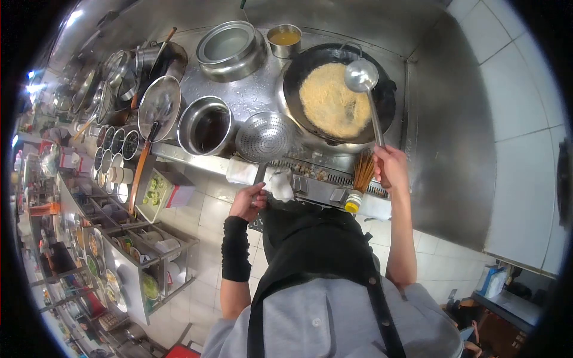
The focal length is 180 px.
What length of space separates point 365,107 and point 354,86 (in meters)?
0.100

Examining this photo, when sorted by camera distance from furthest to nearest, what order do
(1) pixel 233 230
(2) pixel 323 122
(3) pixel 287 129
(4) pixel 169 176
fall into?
(4) pixel 169 176 > (3) pixel 287 129 > (2) pixel 323 122 > (1) pixel 233 230

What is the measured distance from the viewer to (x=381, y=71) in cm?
63.4

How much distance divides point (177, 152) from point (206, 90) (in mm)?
382

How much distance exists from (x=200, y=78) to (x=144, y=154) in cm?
56.5

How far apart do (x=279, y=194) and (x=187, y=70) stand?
0.958m

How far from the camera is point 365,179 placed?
68.3 centimetres

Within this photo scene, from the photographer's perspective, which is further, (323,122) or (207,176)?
(207,176)

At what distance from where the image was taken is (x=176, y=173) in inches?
61.52

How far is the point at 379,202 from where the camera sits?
71.1cm

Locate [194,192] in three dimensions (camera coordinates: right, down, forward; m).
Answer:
(-0.959, 0.082, 1.625)

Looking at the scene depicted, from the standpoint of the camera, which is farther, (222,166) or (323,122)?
(222,166)

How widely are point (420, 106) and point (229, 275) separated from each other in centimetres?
108.5

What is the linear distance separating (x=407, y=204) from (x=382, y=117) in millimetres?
392

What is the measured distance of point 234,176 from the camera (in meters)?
0.747

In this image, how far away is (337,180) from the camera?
0.790m

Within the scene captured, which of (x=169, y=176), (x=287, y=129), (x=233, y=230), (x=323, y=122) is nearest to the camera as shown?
(x=233, y=230)

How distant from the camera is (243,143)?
0.748 metres

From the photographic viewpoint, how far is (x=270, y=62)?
0.829 m

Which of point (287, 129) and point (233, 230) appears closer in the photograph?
point (233, 230)

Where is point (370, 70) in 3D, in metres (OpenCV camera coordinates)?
(0.301, -0.434, 0.560)

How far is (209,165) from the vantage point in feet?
2.529

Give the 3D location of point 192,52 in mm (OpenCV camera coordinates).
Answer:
(-638, -839, 818)
